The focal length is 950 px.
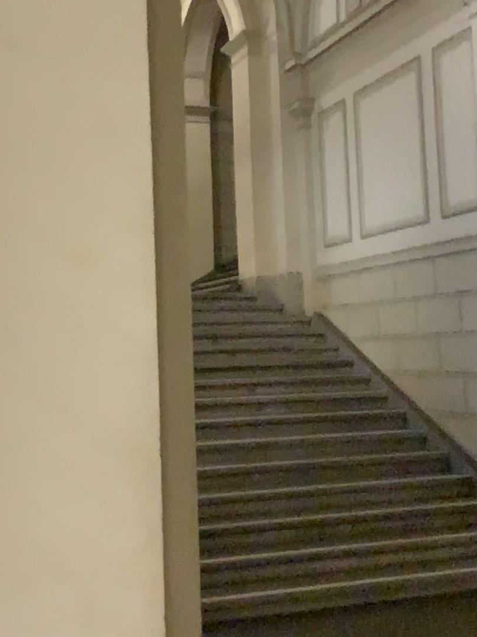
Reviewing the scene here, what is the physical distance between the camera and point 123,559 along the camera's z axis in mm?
2315

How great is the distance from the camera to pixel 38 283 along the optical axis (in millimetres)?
2286

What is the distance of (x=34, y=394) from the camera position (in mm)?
2269

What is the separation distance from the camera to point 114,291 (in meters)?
2.33

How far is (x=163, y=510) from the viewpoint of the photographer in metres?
2.45

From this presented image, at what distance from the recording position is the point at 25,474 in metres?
2.25

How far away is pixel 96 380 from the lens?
231 centimetres

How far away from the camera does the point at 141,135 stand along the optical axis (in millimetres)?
2361

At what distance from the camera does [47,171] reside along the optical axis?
2.30m
